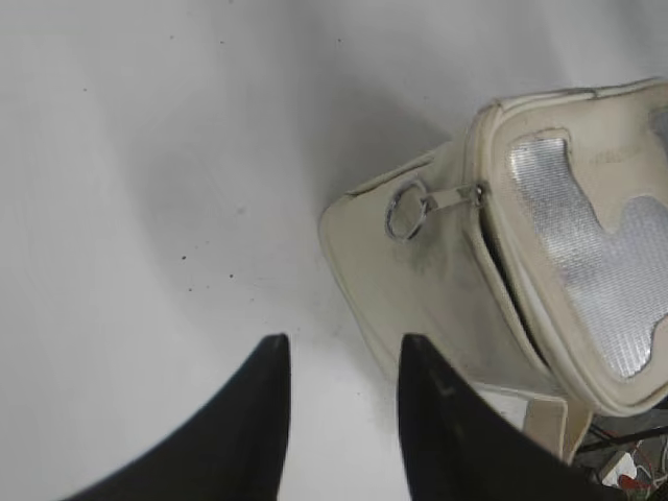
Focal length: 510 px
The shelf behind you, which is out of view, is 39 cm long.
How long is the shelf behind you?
39 cm long
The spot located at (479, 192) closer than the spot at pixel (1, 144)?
Yes
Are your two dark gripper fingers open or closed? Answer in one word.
Open
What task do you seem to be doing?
I seem to be reaching toward a cream-coloured bag or pouch, perhaps to handle it by its ring pull.
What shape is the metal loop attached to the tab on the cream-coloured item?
The metal loop is a round ring.
